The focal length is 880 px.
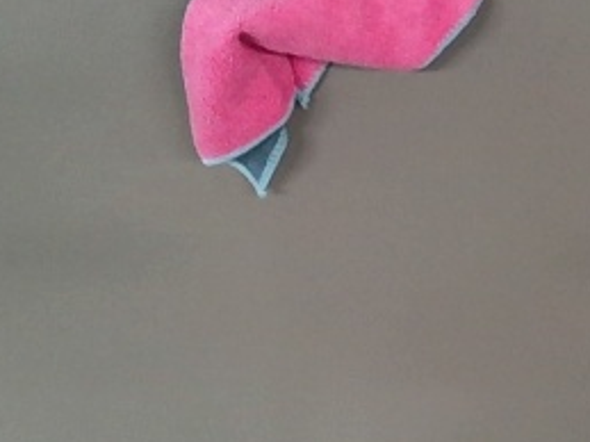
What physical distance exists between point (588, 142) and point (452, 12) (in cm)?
12.1

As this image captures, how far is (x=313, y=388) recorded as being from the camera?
2.072 ft

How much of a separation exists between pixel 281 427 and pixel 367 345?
0.09 m

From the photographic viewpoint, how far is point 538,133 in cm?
53.6

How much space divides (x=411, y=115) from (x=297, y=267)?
0.428ft

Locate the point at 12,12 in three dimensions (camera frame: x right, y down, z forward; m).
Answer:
(-0.167, -0.126, 0.572)

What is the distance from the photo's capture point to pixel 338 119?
559 mm

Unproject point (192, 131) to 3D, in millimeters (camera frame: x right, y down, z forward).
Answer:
(-59, -54, 550)

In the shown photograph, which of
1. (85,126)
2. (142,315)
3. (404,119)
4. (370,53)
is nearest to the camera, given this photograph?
(370,53)

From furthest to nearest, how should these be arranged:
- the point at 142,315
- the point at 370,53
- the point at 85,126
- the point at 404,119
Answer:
the point at 142,315, the point at 85,126, the point at 404,119, the point at 370,53

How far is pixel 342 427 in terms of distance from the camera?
2.098 feet

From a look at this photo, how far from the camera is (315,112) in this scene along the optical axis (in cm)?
56.0

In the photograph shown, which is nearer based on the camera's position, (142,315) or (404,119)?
(404,119)

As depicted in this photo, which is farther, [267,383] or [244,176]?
[267,383]

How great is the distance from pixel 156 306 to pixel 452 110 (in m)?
0.24

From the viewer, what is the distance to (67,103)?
0.59m

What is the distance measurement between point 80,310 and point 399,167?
24.4cm

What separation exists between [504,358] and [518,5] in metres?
0.24

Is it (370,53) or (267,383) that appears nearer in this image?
(370,53)

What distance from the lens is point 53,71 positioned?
58.1 cm

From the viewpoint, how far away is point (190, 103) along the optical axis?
1.764 ft

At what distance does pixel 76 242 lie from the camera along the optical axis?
622 mm

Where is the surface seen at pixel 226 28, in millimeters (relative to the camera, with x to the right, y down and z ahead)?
(-35, -103, 489)
